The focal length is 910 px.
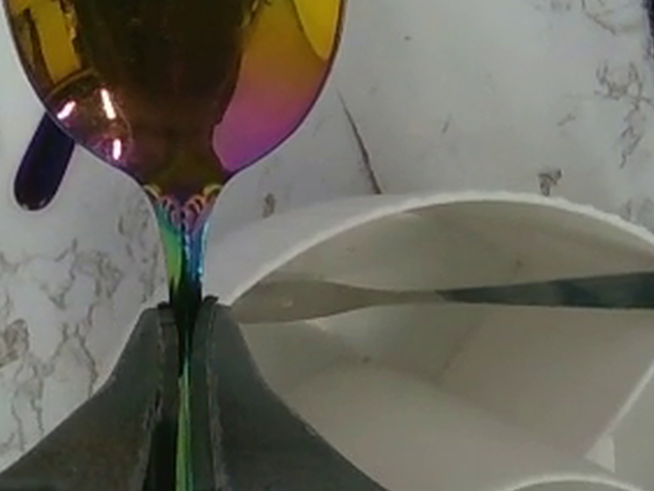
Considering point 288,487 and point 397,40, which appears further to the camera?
point 397,40

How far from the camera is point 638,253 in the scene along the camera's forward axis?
0.591 ft

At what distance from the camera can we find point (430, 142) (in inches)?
10.50

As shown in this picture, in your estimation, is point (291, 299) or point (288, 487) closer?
point (288, 487)

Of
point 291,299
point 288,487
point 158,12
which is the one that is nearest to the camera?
point 288,487

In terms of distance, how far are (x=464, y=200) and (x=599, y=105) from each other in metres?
0.13

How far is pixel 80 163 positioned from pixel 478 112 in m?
0.12

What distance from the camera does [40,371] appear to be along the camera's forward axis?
23.7 centimetres

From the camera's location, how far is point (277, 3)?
115 millimetres

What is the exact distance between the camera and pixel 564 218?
0.17 meters

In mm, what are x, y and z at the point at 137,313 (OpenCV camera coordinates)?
(-52, 19, 244)

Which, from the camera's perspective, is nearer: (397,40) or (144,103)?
(144,103)

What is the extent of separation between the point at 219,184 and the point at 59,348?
133mm

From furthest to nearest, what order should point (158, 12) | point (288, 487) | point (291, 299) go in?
1. point (291, 299)
2. point (158, 12)
3. point (288, 487)

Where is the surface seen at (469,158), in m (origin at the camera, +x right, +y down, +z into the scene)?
(0.040, -0.025, 0.270)

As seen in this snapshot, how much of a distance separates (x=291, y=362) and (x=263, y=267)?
0.321 feet

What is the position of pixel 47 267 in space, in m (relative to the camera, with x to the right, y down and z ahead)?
(-0.075, 0.006, 0.236)

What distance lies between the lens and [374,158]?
0.26 m

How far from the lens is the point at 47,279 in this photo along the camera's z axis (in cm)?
23.7

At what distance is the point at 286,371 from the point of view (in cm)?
25.0

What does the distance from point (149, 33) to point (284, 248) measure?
59mm

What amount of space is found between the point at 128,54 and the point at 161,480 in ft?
0.19

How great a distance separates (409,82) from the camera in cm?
26.4
